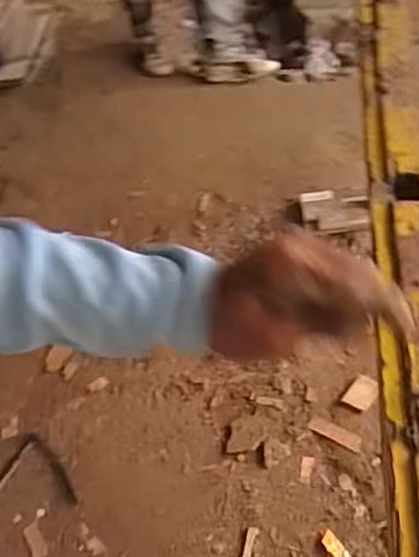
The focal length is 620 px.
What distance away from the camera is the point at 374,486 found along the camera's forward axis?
1353mm

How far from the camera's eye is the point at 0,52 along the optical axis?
8.404 ft

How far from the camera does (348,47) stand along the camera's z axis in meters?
2.496

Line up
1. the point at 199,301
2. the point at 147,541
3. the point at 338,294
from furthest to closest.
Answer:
1. the point at 147,541
2. the point at 199,301
3. the point at 338,294

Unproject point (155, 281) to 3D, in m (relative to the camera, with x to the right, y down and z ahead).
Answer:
(-0.030, 0.003, 0.386)

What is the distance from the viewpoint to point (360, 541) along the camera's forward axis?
1.303 m

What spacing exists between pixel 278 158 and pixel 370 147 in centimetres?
110.5

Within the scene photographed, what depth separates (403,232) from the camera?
81.6 centimetres

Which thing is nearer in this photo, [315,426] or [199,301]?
[199,301]

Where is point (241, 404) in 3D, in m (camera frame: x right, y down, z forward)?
(0.083, 0.317, 1.538)

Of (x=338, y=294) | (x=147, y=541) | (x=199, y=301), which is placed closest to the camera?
(x=338, y=294)

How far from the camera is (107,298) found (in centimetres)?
38.4

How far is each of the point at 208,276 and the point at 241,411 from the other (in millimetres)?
1202

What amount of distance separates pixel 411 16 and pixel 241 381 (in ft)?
2.918

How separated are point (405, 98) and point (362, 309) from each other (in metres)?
0.756

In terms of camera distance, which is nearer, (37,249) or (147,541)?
(37,249)

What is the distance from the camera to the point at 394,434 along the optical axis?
641 mm

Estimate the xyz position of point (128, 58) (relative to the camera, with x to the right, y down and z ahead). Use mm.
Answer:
(-290, -831, 2585)

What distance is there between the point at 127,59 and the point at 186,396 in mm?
1544

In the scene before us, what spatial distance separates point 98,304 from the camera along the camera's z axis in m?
0.383

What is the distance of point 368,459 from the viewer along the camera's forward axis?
1.390 meters

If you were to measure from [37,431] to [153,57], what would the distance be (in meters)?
1.507

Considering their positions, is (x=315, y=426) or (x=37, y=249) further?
(x=315, y=426)
